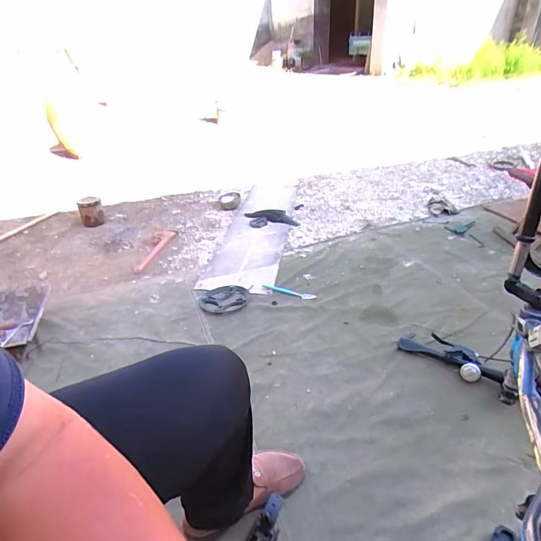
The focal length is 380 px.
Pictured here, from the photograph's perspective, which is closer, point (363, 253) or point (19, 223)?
point (363, 253)

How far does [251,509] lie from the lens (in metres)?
0.733

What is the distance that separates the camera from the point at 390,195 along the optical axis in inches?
79.54

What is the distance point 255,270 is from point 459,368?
78.3cm

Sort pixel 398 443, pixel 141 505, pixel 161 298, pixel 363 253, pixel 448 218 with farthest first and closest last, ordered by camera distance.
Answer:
pixel 448 218
pixel 363 253
pixel 161 298
pixel 398 443
pixel 141 505

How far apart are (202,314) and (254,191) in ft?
3.558

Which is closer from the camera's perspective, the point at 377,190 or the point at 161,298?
the point at 161,298

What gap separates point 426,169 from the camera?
87.27 inches

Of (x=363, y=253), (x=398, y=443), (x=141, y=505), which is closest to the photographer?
(x=141, y=505)

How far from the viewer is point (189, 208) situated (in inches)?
85.28

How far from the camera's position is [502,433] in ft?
2.807

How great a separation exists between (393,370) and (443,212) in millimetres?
1017

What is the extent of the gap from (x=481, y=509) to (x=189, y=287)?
3.523 ft

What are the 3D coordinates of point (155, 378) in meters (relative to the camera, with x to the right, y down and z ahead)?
(-0.128, 0.120, 0.426)

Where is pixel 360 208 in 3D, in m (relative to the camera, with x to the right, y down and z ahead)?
(0.450, -0.309, 1.920)

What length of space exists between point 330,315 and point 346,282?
0.685ft

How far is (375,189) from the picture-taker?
2098 millimetres

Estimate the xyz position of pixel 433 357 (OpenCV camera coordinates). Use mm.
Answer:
(444, 236, 1048)

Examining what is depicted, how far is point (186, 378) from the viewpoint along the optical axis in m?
0.431

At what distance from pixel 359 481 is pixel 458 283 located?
820 mm

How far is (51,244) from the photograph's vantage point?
1.888 metres

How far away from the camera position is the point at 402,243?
1.579 metres

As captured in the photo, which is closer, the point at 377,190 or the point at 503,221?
the point at 503,221
